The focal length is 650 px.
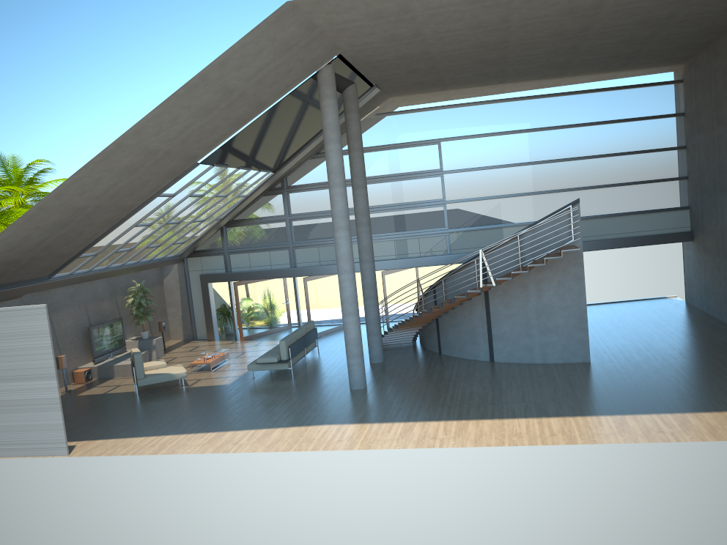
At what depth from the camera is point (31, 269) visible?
14180mm

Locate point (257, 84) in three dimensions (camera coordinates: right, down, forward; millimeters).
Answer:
(-1998, -3548, 12281)

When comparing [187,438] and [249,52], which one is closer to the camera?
[249,52]

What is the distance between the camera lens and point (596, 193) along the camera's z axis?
19458mm

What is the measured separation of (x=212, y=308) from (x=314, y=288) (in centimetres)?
381

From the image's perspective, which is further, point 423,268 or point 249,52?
point 423,268

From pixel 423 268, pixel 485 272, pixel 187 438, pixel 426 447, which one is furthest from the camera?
pixel 423 268

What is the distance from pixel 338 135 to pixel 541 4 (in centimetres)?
466

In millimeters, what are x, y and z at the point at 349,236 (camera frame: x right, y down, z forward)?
(-305, -775, 13889)

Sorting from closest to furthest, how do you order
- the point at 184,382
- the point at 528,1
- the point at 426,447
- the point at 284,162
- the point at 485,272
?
the point at 426,447 < the point at 528,1 < the point at 485,272 < the point at 184,382 < the point at 284,162

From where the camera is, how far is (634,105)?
19192 mm

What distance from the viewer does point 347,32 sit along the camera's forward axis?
11995mm

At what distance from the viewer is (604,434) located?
10097 mm

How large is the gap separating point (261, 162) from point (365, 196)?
3.21m

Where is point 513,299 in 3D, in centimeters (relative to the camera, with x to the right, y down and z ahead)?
(342, 63, 1480)

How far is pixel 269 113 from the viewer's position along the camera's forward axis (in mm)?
14021

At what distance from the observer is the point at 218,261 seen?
21.8 m

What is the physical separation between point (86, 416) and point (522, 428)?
937 cm

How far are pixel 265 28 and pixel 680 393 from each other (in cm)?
956

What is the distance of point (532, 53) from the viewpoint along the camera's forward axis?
15370 mm

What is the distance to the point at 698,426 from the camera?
1003 cm

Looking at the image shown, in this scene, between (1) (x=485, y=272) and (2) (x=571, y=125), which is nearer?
(1) (x=485, y=272)

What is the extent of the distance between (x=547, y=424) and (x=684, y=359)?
4.95 m
